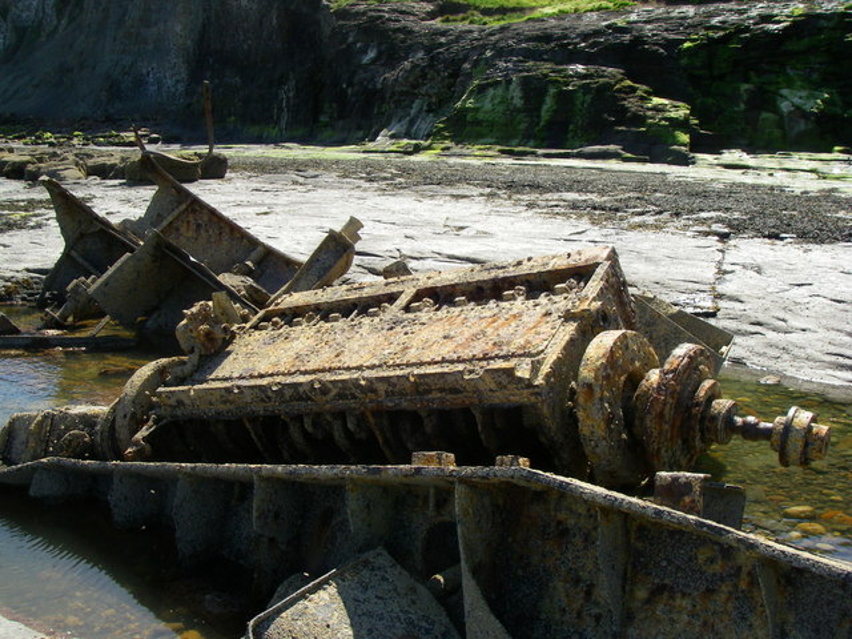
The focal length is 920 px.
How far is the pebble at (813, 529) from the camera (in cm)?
466.4
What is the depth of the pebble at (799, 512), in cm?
485.0
